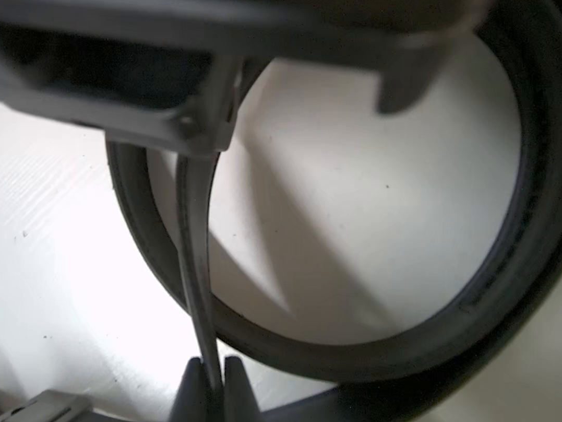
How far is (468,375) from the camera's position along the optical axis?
0.14 m

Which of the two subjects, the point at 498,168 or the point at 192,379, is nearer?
the point at 192,379

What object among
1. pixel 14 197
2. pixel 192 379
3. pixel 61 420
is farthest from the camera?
pixel 14 197

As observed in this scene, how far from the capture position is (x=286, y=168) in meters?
0.16

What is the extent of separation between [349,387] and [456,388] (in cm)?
3.5

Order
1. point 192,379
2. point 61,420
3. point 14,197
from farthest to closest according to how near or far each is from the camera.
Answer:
point 14,197 → point 61,420 → point 192,379

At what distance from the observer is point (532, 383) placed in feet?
0.50

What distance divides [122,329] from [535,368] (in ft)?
0.53

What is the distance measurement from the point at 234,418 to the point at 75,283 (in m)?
0.12

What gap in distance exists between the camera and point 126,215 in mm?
146

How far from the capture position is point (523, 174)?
0.15 metres

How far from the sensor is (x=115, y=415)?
0.15m

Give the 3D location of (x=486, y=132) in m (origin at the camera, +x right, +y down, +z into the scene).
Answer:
(0.079, -0.030, 0.159)

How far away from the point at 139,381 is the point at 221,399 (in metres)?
0.08

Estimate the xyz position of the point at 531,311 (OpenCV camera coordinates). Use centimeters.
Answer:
(7.9, 3.0, 13.9)

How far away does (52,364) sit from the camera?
0.15 meters

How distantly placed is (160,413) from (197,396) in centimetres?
9.1

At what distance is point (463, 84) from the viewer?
0.16 m

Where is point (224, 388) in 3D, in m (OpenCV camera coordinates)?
(-0.015, 0.040, 0.087)

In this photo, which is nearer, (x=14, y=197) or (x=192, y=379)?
(x=192, y=379)

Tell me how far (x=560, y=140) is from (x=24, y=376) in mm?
237

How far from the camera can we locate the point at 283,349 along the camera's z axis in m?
0.14

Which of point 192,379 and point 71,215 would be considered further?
point 71,215
